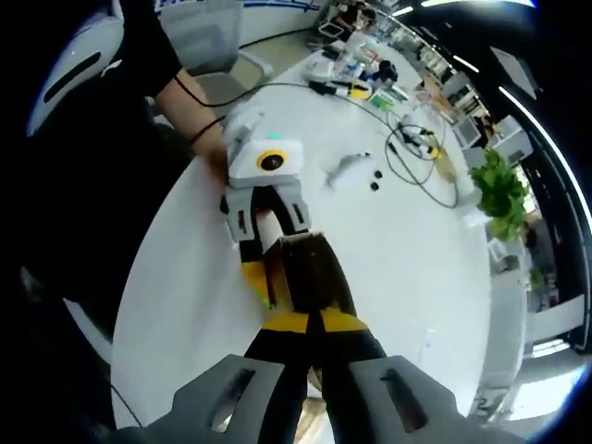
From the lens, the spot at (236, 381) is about 4.6 cm away.
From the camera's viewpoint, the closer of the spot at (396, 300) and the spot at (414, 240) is the spot at (396, 300).
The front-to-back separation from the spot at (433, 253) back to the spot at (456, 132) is 184.4 cm.
